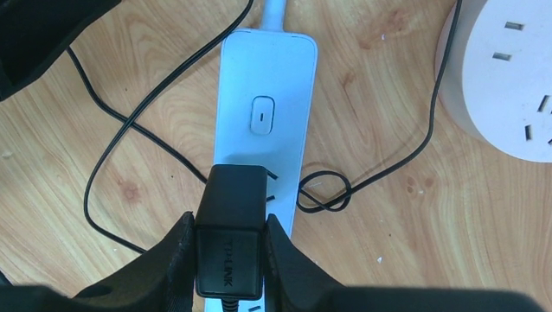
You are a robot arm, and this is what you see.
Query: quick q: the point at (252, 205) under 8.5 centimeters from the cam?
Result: no
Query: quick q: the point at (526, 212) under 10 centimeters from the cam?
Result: no
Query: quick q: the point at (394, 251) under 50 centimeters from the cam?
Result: yes
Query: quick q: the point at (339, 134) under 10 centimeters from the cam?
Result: no
